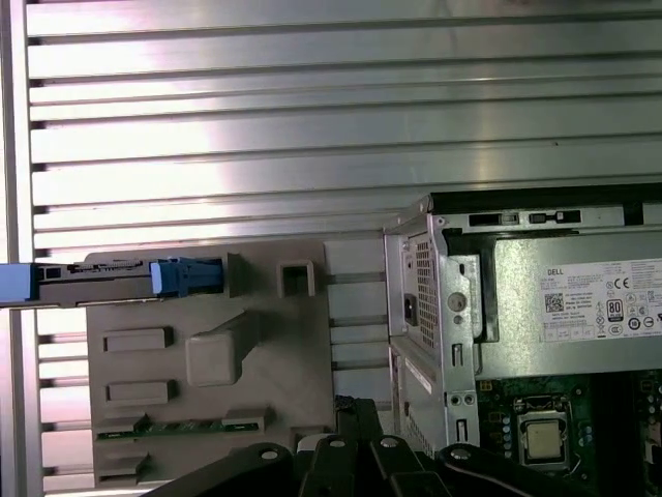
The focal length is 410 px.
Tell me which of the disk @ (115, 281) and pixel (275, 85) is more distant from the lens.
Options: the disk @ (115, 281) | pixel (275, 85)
pixel (275, 85)
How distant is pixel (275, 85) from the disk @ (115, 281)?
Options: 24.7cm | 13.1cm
24.7cm
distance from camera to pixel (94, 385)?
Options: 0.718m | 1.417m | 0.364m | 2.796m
0.364m
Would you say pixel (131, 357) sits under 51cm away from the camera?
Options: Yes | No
Yes
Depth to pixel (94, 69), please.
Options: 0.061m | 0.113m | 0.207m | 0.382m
0.382m
